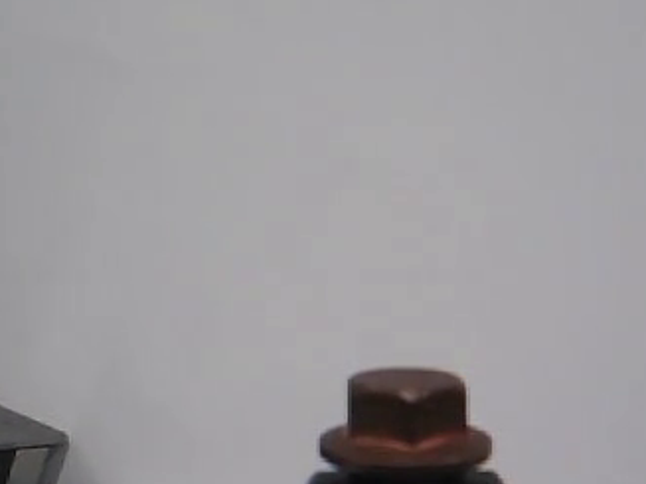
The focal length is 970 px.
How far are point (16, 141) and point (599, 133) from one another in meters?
0.510

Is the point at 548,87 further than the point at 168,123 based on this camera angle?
No

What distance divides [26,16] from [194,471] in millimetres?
430

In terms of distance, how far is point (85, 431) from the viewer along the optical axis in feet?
2.785

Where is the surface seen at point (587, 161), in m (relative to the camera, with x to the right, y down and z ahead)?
(0.197, -0.060, 0.716)

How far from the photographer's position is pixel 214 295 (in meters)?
0.815

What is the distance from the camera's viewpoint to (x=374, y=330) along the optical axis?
0.762m

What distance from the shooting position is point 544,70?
2.408 feet

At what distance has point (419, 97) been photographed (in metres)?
0.767

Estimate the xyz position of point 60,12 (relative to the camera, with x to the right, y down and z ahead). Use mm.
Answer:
(-230, -201, 890)

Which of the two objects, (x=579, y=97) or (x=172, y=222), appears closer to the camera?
(x=579, y=97)

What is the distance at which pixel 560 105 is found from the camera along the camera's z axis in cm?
72.8

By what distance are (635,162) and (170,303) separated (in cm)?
39.3

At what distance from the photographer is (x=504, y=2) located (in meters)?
0.749

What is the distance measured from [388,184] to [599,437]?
0.251 metres

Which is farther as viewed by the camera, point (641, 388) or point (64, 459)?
point (64, 459)

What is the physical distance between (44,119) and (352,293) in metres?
0.328

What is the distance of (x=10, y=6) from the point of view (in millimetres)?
909

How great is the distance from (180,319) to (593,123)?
370 millimetres

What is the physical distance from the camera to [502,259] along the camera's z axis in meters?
0.732

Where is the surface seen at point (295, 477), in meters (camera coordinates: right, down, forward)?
(-0.022, 0.187, 0.773)
